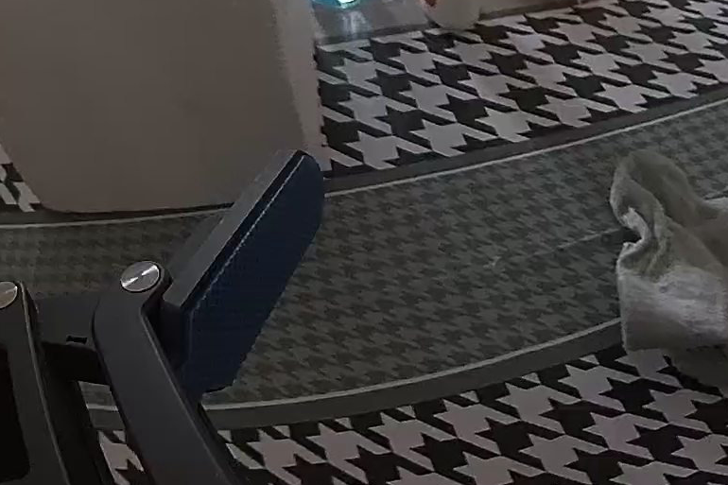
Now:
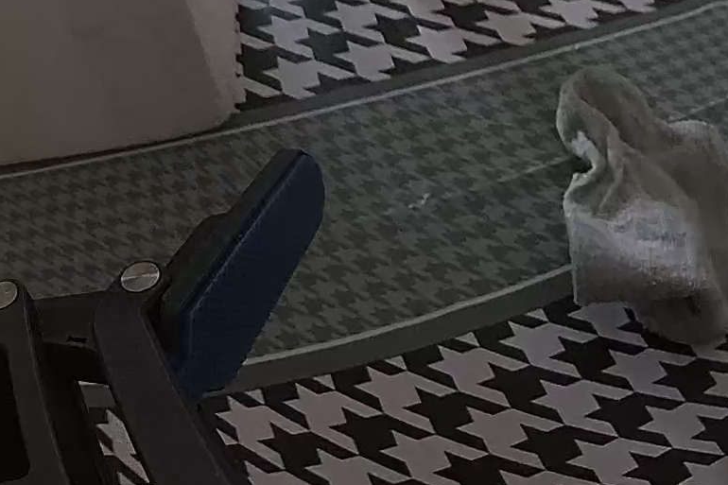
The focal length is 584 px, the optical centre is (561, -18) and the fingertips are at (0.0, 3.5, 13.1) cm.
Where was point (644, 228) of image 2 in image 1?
[683, 289]
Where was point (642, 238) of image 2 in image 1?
[681, 297]
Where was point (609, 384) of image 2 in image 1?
[648, 417]
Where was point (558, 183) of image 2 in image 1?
[610, 250]
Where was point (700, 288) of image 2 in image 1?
[727, 339]
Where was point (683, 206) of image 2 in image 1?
[716, 271]
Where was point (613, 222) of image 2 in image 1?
[657, 284]
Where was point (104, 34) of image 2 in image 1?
[211, 113]
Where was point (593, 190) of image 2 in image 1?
[641, 257]
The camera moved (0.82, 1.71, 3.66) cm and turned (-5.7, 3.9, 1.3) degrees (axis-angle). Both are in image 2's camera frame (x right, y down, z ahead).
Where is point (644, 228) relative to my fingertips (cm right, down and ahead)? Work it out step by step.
Match in image 1: (683, 289)
Lens distortion: too large to triangulate
Estimated depth: about 16.6 cm
Right of the camera: about 2.5 cm
Down from the camera: about 7.5 cm
From the fingertips = (right, down, depth) - fingertips = (2.5, 7.5, 16.6) - (0.0, 3.5, 13.1) = (2.5, 4.0, 3.5) cm
Would closing now pinch that exact spot? no
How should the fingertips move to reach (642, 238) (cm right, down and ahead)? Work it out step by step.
Match in image 1: (681, 297)
Lens distortion: too large to triangulate
Estimated depth: about 16.2 cm
Right of the camera: about 2.4 cm
Down from the camera: about 7.7 cm
From the fingertips = (right, down, depth) - fingertips = (2.4, 7.7, 16.2) - (0.0, 3.5, 13.1) = (2.4, 4.2, 3.1) cm
Would closing now pinch that exact spot? no
